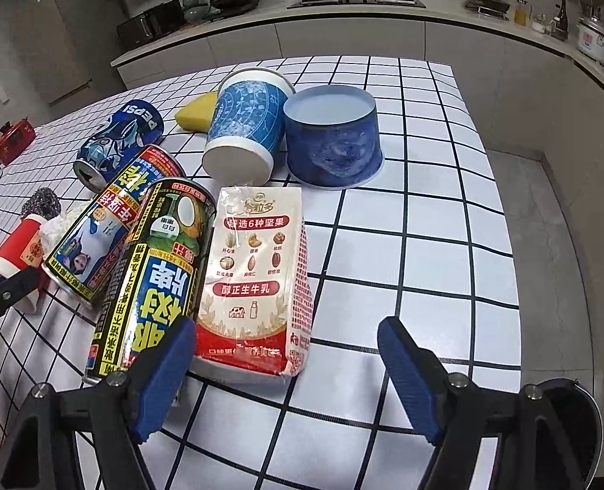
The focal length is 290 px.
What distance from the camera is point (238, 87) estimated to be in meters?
0.201

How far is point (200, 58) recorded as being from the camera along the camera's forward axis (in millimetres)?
1432

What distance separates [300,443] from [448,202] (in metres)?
0.181

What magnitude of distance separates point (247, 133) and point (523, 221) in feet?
4.904

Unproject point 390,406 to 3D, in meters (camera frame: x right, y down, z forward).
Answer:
(0.044, 0.079, 0.122)

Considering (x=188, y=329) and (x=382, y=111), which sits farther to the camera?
(x=382, y=111)

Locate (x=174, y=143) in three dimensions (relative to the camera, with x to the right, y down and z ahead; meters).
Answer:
(-0.148, -0.120, 0.301)

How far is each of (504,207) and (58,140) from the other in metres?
1.758

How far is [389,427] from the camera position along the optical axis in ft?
0.380

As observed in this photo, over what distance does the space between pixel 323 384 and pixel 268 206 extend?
0.331ft

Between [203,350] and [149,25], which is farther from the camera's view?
[149,25]

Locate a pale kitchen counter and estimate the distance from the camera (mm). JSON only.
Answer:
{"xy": [376, 10], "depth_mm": 1022}

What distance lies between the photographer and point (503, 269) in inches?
6.11

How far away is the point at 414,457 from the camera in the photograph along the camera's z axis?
10.4 centimetres

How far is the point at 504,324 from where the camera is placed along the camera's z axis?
0.135 metres

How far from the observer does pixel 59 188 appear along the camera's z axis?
1.020 ft

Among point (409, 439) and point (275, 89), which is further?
point (275, 89)

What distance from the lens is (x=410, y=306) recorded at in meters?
0.151
